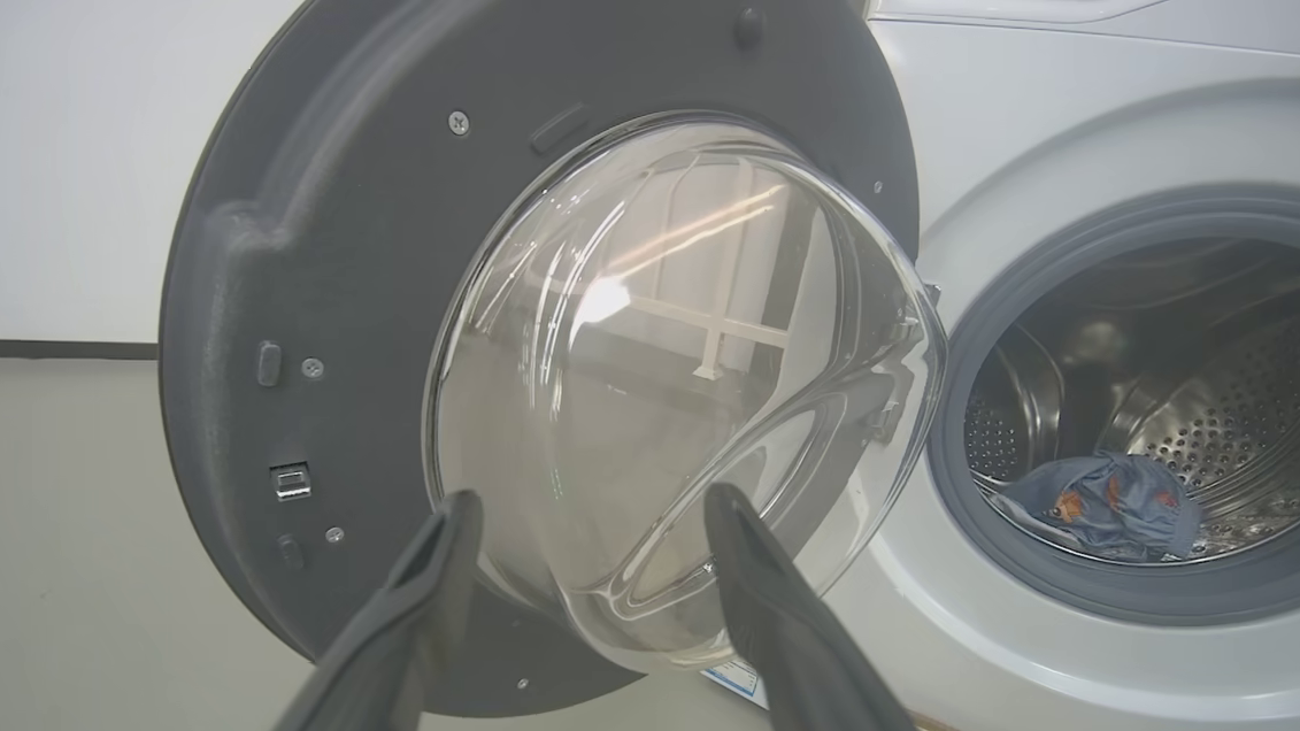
Hey, how wide's the cloth, in m? -> 0.093
From where this photo was taken, how far away is the cloth, in m? -> 0.484
